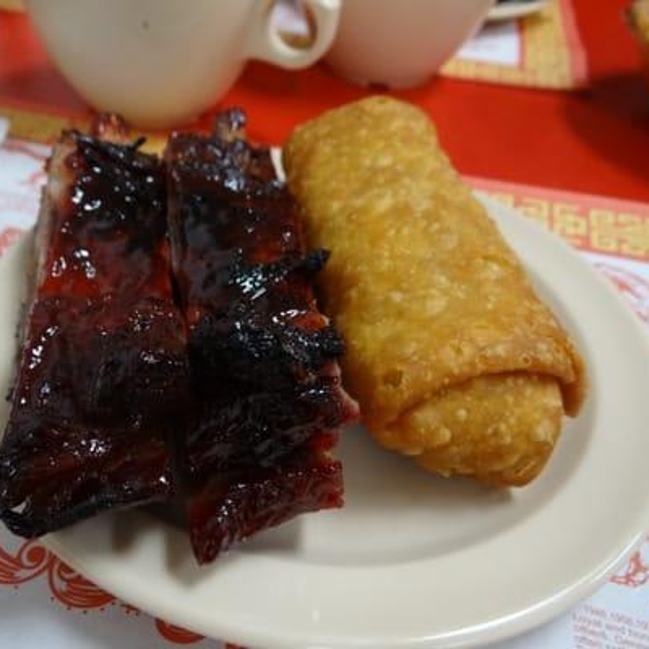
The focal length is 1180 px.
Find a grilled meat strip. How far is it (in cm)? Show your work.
Location: (250, 344)
Endpoints: (224, 114), (270, 526)
Span in pixels = sqrt((270 - 224)^2 + (526 - 114)^2) = 415 px
Actual span: about 10.8 cm
Depth = focal length * actual span / span in pixels = 1180 * 10.8 / 415 = 30.7 cm
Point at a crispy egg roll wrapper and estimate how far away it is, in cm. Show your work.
Location: (430, 299)
Endpoints: (333, 111), (524, 481)
Span in pixels = sqrt((524 - 333)^2 + (481 - 111)^2) = 416 px
Actual span: about 11.7 cm
Depth = focal length * actual span / span in pixels = 1180 * 11.7 / 416 = 33.2 cm
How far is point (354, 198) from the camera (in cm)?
36.3
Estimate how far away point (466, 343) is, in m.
0.317
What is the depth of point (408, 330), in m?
0.324
